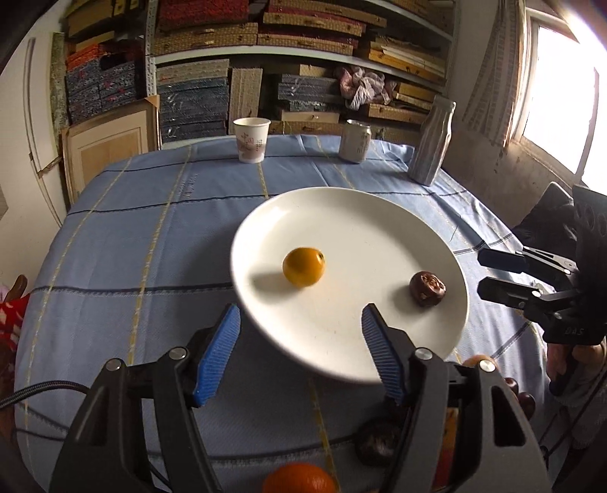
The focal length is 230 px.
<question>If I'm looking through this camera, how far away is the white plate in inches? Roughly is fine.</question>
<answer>The white plate sits about 12 inches away.</answer>
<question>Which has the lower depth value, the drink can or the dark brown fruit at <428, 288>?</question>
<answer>The dark brown fruit, it seems.</answer>
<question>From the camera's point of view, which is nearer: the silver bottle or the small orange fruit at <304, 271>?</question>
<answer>That's the small orange fruit.</answer>
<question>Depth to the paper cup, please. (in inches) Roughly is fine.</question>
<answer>Its depth is about 16 inches.</answer>
